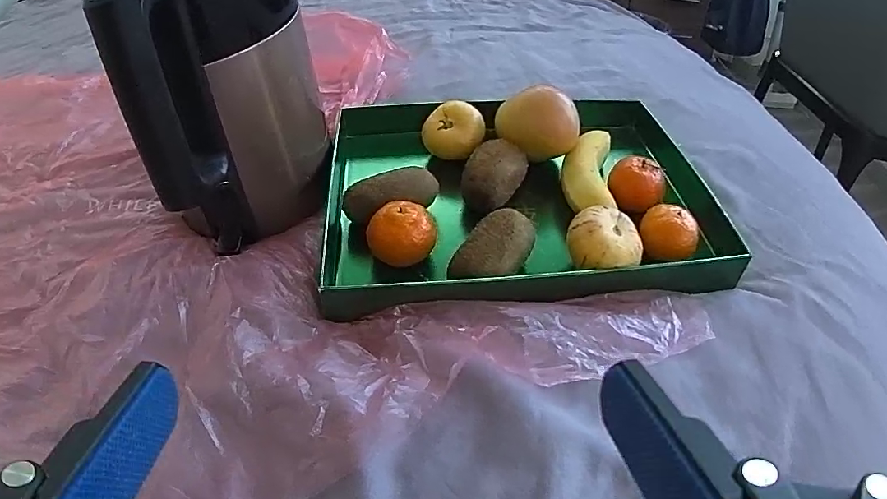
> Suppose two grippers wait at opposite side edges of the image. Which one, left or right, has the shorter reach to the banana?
right
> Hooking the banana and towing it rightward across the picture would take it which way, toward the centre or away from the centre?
away from the centre
